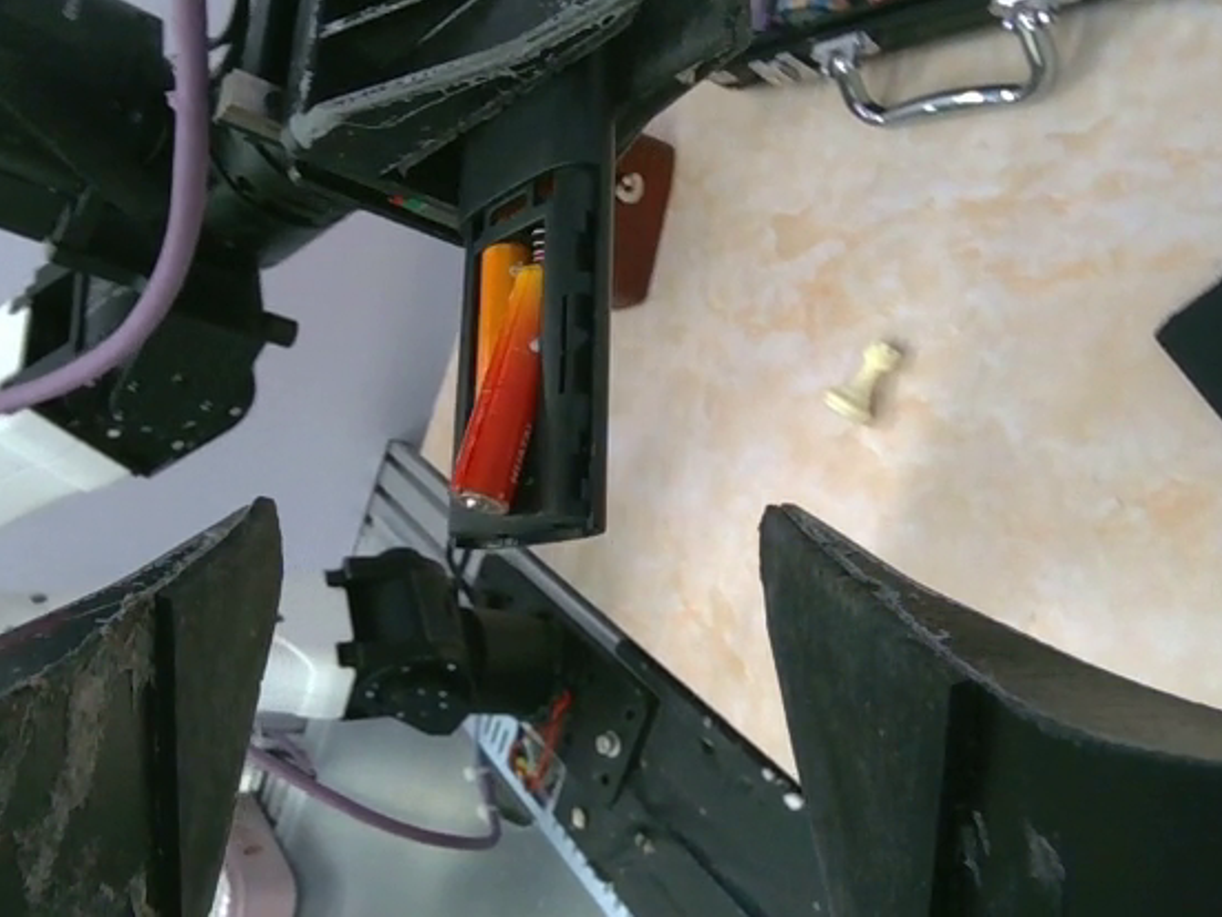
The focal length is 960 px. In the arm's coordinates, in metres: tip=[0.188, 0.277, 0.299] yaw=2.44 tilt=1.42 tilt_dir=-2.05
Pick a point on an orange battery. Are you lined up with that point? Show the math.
Orange battery: at (501, 258)
Spot straight below the gripper: (529, 526)
Gap right in the image ≈ -0.006 m
Gap up in the image ≈ 0.052 m
Image right, in the arm's axes = (cos(yaw), sin(yaw)) = (cos(2.44), sin(2.44)) = (-0.764, 0.645)
Image up, in the arm's axes = (-sin(yaw), cos(yaw)) = (-0.645, -0.764)
Move = gap right × image right + gap up × image up = -0.006 × (-0.764, 0.645) + 0.052 × (-0.645, -0.764) = (-0.029, -0.044) m
Goal = tip + move = (0.188, 0.277) + (-0.029, -0.044) = (0.159, 0.233) m
Distance to move = √((-0.029)² + (-0.044)²) = 0.053 m
Lined up (within 0.02 m)? 0.053 ≥ 0.02, so no
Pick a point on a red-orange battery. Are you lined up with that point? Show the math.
Red-orange battery: at (501, 417)
Spot straight below the gripper: (529, 526)
Gap right in the image ≈ 0.000 m
Gap up in the image ≈ 0.017 m
Image right, in the arm's axes = (cos(yaw), sin(yaw)) = (cos(2.44), sin(2.44)) = (-0.764, 0.645)
Image up, in the arm's axes = (-sin(yaw), cos(yaw)) = (-0.645, -0.764)
Move = gap right × image right + gap up × image up = 0.000 × (-0.764, 0.645) + 0.017 × (-0.645, -0.764) = (-0.011, -0.013) m
Goal = tip + move = (0.188, 0.277) + (-0.011, -0.013) = (0.177, 0.264) m
Distance to move = √((-0.011)² + (-0.013)²) = 0.017 m
Lined up (within 0.02 m)? 0.017 < 0.02, so yes
